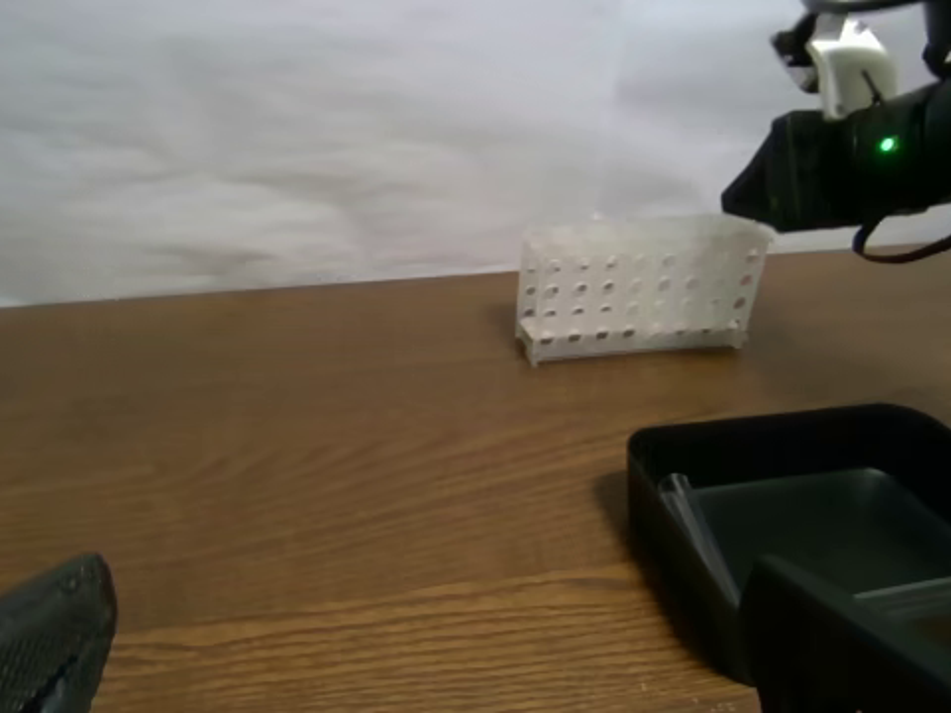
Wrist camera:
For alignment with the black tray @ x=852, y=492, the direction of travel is right.
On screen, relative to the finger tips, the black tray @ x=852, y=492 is higher.
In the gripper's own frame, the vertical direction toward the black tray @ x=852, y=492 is down.
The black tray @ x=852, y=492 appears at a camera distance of 14.4 inches.
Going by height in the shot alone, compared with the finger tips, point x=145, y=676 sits lower.
